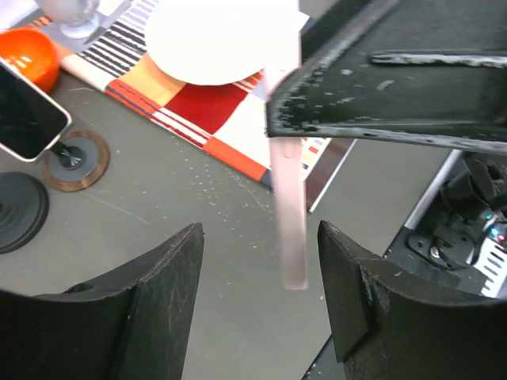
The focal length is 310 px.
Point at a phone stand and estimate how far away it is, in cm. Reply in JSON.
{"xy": [78, 162], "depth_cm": 42.5}
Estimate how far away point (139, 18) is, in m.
0.53
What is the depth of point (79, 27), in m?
0.51
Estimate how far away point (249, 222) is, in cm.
40.6
